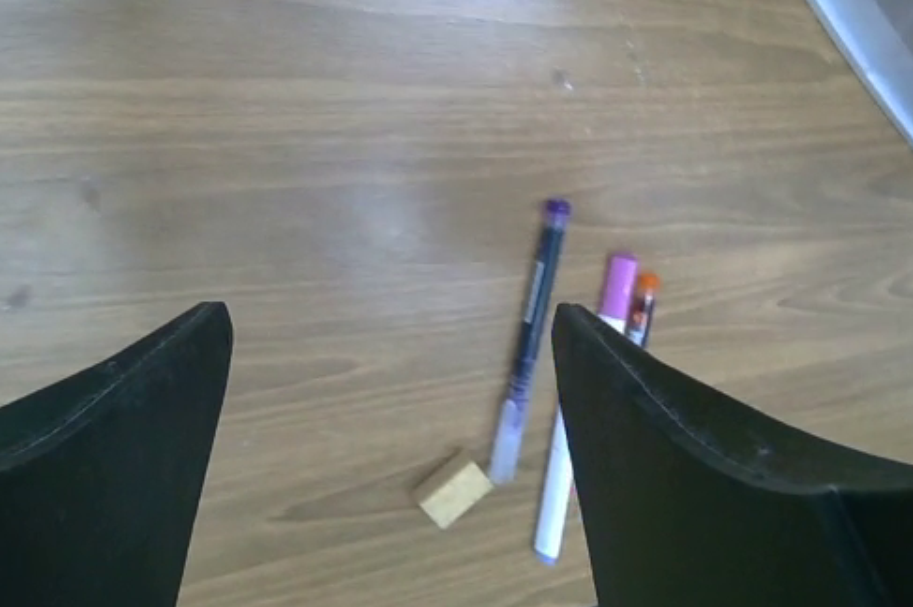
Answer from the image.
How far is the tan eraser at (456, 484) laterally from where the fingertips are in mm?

Something like 23 millimetres right.

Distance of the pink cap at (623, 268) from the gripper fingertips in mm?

Around 226 millimetres to the pink cap at (623, 268).

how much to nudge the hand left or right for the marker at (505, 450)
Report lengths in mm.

I'd say 47 millimetres right.

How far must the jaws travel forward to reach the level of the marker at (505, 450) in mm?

63 millimetres.

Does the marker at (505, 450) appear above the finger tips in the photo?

No.

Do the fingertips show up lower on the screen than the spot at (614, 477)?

No.

